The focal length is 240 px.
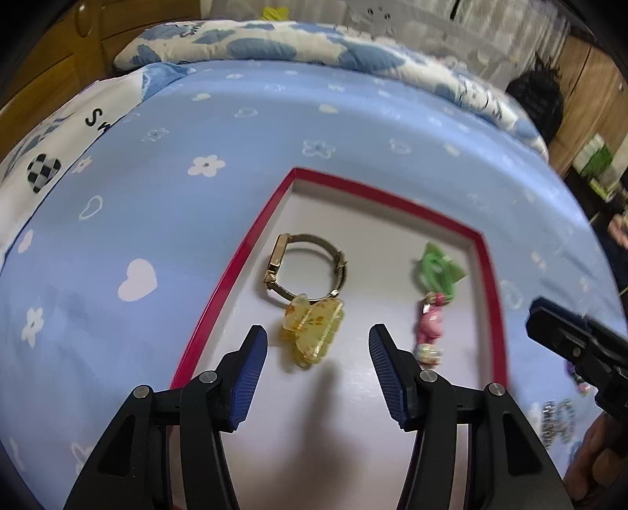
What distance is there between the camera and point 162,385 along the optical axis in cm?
11.5

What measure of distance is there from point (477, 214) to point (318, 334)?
0.280 meters

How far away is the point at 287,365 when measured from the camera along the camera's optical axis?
0.460ft

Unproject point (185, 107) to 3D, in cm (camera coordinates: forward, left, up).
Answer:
(30.8, 23.0, 28.3)

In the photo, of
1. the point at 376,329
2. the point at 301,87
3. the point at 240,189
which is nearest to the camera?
the point at 376,329

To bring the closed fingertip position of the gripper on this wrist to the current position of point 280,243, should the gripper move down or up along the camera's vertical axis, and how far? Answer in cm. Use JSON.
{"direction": "up", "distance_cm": 5.2}

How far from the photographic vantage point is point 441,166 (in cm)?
31.7

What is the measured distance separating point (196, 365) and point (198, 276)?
0.068 m

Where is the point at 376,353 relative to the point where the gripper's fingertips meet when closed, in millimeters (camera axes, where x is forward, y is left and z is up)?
(-22, -28, -5)

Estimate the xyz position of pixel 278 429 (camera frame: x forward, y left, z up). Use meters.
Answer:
(0.116, 0.023, -0.093)

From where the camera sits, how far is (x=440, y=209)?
0.257 meters

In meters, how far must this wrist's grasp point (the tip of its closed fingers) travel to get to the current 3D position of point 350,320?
0.042

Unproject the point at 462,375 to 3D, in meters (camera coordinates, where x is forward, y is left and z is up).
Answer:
(0.150, -0.112, -0.083)

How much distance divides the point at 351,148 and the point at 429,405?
0.305 m

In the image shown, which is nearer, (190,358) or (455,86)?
(190,358)

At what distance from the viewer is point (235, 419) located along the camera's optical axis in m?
0.066

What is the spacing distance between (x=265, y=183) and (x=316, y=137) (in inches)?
4.82

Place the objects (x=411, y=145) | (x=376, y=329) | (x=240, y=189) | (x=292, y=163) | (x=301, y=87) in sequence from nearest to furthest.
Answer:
1. (x=376, y=329)
2. (x=240, y=189)
3. (x=292, y=163)
4. (x=411, y=145)
5. (x=301, y=87)

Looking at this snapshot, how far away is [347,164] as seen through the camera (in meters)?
0.268

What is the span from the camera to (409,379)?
0.247 ft

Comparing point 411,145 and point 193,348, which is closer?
point 193,348

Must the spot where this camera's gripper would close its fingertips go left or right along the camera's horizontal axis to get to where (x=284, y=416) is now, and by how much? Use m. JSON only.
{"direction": "left", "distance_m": 0.019}

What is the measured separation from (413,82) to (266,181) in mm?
770

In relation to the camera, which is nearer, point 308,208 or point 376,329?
point 376,329

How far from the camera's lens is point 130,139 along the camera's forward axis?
0.811 feet

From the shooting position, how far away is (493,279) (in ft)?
0.589

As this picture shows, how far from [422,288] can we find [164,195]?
0.843 ft
